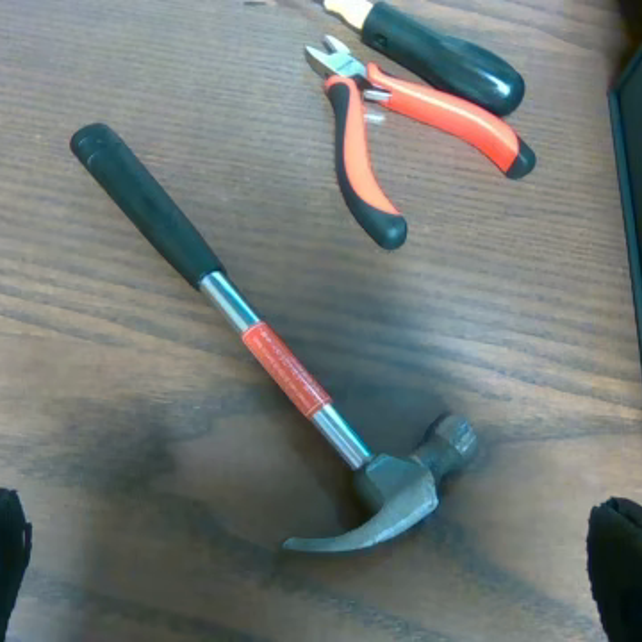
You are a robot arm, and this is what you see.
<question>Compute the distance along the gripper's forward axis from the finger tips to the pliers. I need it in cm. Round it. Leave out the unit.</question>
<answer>19</answer>
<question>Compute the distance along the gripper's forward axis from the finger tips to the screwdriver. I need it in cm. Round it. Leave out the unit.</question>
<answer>20</answer>
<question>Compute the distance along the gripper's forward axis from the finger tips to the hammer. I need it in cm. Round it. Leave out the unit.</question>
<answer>6</answer>
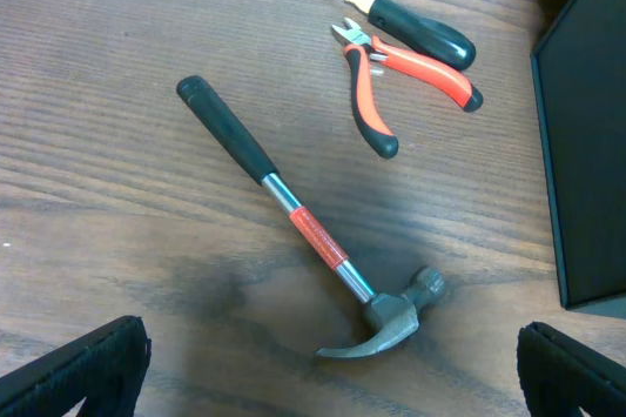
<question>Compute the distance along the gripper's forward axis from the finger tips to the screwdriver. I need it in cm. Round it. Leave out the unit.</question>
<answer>19</answer>
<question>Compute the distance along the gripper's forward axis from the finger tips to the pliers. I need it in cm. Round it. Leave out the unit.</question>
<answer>19</answer>
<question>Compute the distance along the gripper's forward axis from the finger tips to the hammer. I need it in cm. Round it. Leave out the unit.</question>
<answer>6</answer>
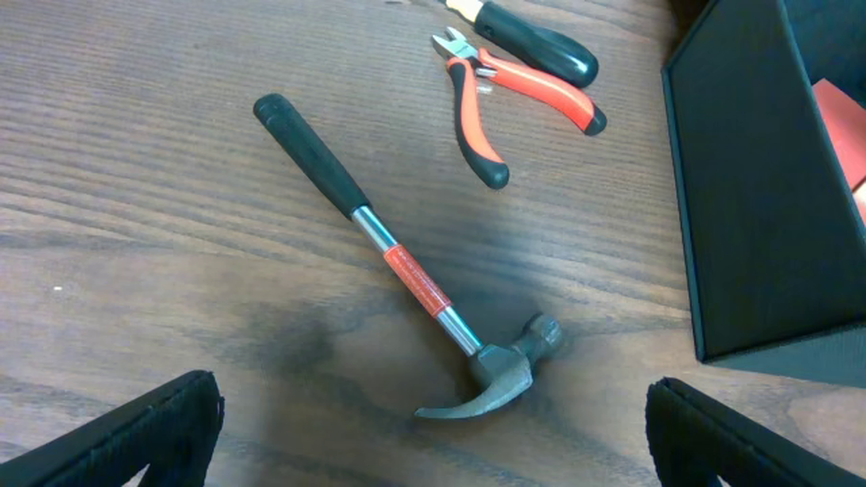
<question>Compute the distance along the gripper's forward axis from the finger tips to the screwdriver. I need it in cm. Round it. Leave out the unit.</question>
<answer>20</answer>
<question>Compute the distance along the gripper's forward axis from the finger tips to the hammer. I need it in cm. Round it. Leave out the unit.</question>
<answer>6</answer>
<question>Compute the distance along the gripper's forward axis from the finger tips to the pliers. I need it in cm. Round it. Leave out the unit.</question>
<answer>19</answer>
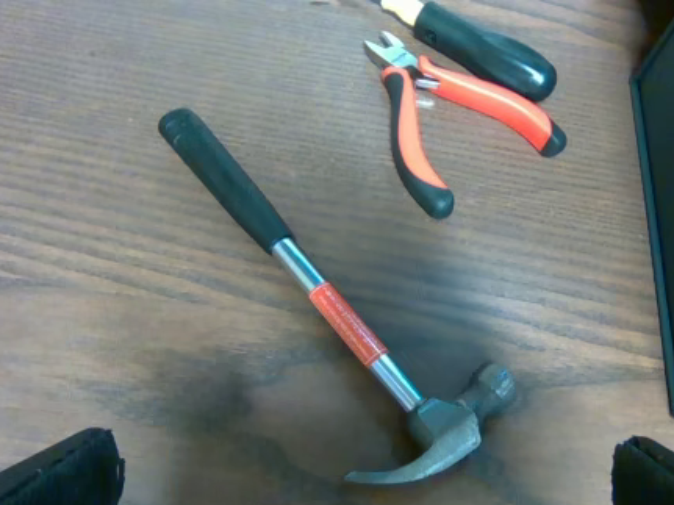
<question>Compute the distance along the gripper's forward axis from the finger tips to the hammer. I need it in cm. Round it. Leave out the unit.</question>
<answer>6</answer>
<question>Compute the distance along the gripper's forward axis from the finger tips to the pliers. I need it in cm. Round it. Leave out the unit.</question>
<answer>19</answer>
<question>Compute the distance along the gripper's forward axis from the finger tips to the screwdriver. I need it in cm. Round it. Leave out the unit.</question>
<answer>20</answer>
